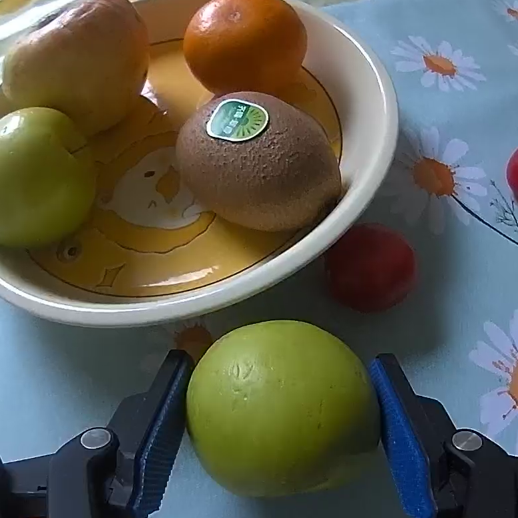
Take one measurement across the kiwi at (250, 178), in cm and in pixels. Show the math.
Real size ≈ 4.6 cm
Edge pixels: (228, 219), (291, 106)
Size in pixels = √((291 - 228)² + (219 - 106)²) = 129 px
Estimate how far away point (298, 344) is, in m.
0.098
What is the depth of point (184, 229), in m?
0.157
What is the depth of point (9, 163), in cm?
11.6
